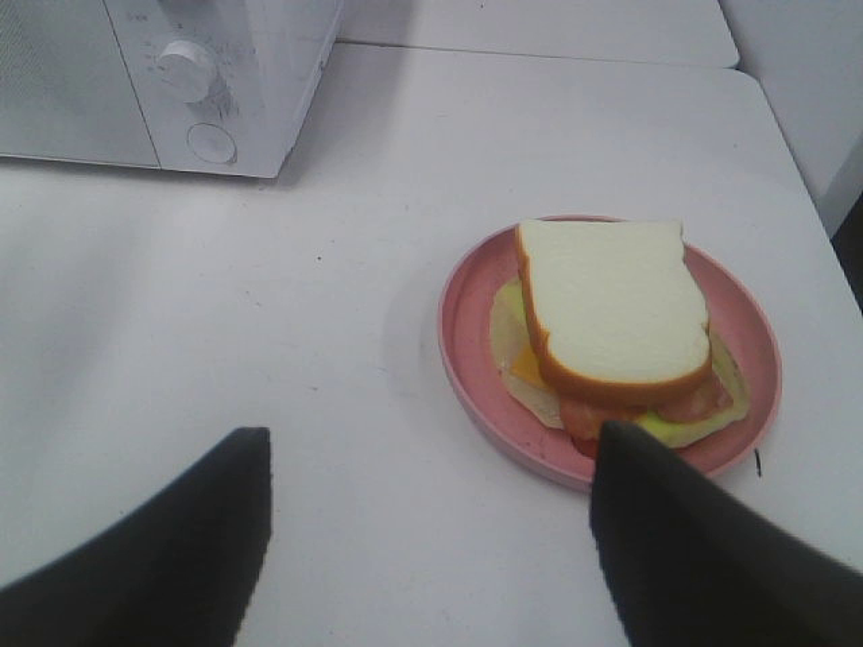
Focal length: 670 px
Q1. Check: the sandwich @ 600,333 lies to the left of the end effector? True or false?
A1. false

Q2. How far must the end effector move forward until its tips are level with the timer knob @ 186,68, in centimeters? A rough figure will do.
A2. Approx. 36 centimeters.

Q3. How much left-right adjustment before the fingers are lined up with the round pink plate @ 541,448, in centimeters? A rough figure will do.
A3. 7 centimeters right, approximately.

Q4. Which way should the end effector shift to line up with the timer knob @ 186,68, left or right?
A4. Left, I think.

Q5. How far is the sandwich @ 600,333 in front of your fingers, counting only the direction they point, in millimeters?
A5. Still 250 millimeters.

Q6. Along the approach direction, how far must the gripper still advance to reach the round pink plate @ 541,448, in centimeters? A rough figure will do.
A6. That'd be 23 centimeters.

